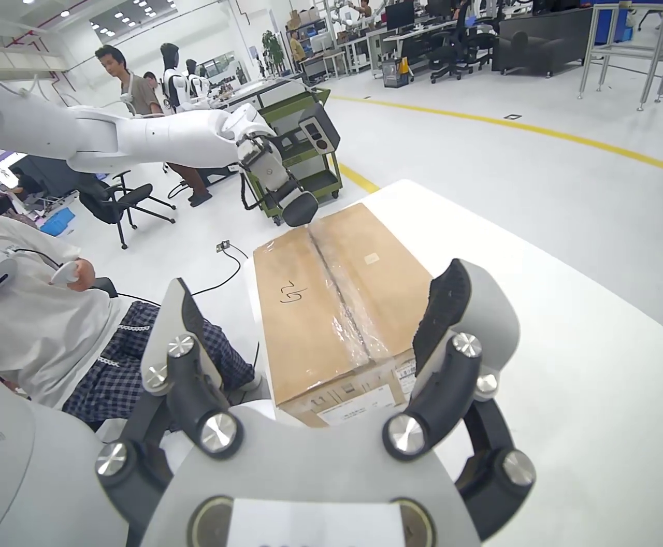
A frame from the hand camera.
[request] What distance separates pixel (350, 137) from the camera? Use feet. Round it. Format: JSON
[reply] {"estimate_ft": 9}
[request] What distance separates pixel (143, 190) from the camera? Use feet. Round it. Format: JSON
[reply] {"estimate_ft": 8}
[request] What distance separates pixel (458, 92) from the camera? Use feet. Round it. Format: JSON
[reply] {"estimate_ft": 10}
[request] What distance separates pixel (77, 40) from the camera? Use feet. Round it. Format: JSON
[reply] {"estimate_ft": 13}
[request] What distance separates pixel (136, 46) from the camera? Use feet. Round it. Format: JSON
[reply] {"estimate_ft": 14}
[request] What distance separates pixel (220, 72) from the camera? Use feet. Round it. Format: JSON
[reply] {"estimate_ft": 16}
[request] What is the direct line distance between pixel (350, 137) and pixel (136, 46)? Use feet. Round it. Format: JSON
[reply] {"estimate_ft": 16}
